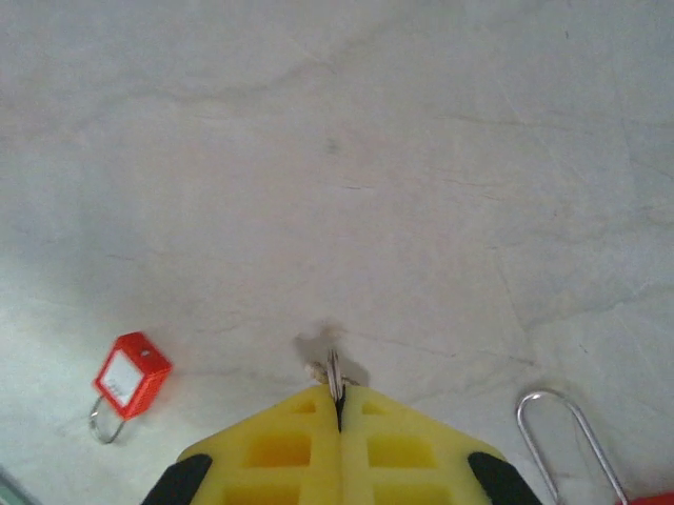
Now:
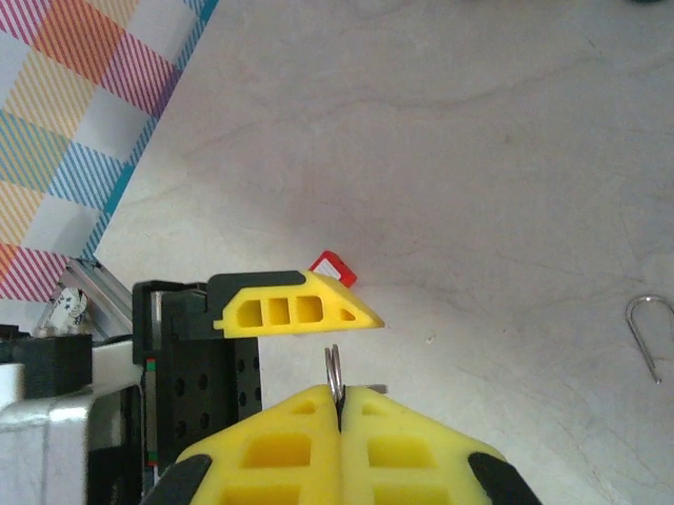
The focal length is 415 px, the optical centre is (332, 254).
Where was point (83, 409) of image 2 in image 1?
out of view
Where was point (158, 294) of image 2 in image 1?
moved
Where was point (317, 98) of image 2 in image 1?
[76, 93]
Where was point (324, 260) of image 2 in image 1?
[120, 352]
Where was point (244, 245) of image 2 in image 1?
[32, 321]
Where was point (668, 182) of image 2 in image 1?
[558, 207]
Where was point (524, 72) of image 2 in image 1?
[343, 30]
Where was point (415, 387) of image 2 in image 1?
out of view
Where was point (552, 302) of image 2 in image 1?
[418, 396]
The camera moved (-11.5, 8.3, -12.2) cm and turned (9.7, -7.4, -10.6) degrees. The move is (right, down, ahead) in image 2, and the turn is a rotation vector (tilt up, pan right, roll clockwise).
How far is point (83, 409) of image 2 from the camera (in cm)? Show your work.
In image 1: out of view, so can't triangulate
Estimated depth ≈ 10.4 cm
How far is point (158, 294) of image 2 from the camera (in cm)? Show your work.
In image 1: it moved, so can't triangulate
Estimated depth ≈ 17.6 cm
